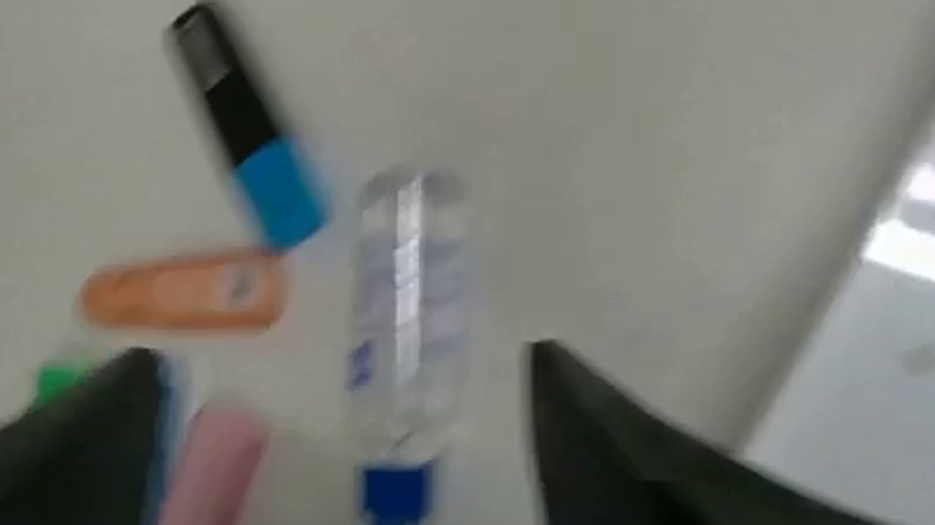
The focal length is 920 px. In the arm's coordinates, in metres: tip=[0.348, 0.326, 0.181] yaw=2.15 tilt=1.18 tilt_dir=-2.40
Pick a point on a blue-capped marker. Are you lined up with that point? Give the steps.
Blue-capped marker: at (270, 173)
Spot straight below the gripper: (547, 425)
Offset right in the picture ≈ -0.087 m
Offset up in the picture ≈ 0.089 m
Picture right, in the arm's axes = (cos(yaw), sin(yaw)) = (cos(2.15), sin(2.15)) = (-0.547, 0.837)
Picture up, in the arm's axes = (-sin(yaw), cos(yaw)) = (-0.837, -0.547)
Move = offset right × picture right + offset up × picture up = -0.087 × (-0.547, 0.837) + 0.089 × (-0.837, -0.547) = (-0.027, -0.122) m
Goal = tip + move = (0.348, 0.326) + (-0.027, -0.122) = (0.321, 0.204) m
Length of the move = √((-0.027)² + (-0.122)²) = 0.125 m
Lined up (within 0.02 m)? 0.125 ≥ 0.02, so no
